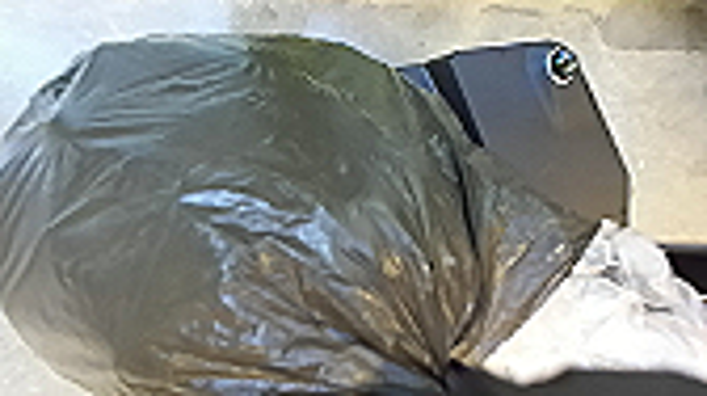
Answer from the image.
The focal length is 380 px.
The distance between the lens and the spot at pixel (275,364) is 12.2 centimetres.
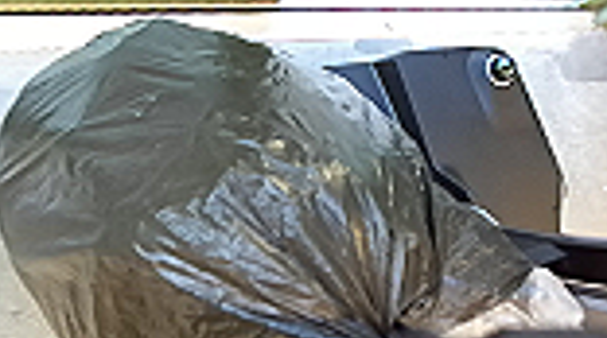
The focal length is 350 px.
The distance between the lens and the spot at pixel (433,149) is 54.1 centimetres.
